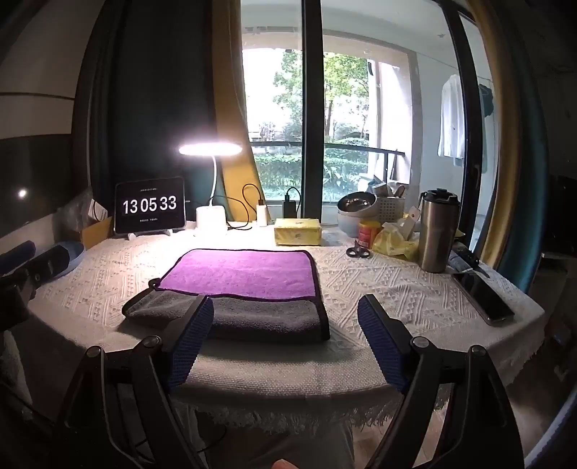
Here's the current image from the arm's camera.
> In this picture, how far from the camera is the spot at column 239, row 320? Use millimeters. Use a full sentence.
From the lens, the spot at column 239, row 320 is about 262 millimeters away.
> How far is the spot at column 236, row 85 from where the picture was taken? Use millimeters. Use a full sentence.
Looking through the camera, the spot at column 236, row 85 is about 524 millimeters away.
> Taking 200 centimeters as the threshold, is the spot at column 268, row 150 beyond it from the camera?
Yes.
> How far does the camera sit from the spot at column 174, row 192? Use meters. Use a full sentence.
The range from the camera to the spot at column 174, row 192 is 0.658 meters.
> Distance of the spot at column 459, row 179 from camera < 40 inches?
No.
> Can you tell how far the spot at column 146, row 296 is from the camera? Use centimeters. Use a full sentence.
The estimated depth of the spot at column 146, row 296 from the camera is 29.9 centimeters.
